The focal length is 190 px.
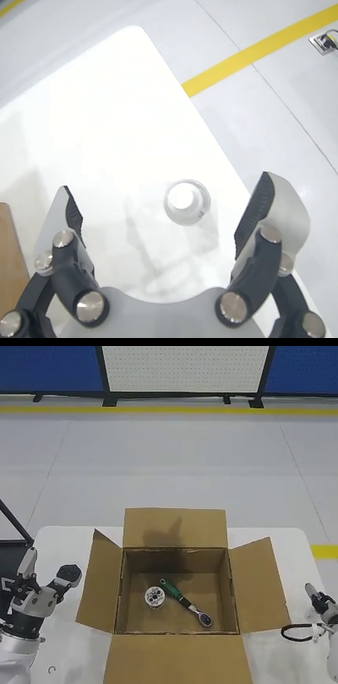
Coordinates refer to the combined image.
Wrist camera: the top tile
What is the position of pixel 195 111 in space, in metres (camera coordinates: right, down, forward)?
(0.034, -0.077, 0.277)

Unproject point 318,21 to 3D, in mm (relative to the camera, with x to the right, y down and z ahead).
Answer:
(792, -777, 952)

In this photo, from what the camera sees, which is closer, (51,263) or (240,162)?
(51,263)

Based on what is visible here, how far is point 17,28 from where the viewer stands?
134.9 centimetres

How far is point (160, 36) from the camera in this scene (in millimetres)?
1095

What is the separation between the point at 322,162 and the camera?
2.606 feet

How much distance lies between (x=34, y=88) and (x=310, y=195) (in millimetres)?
962

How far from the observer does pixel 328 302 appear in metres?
0.684

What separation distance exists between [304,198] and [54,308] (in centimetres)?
87.6

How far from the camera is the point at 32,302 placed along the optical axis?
7.3 cm

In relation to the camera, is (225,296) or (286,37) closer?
(225,296)

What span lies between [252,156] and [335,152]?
1.161ft

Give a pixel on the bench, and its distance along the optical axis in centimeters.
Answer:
(101, 117), 30.1 centimeters

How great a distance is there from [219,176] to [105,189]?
160 mm

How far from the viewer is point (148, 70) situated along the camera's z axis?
30.3 cm

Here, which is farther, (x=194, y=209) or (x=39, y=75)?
(x=39, y=75)

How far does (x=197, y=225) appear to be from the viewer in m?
0.246

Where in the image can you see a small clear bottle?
(187, 203)

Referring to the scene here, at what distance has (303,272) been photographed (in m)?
0.714
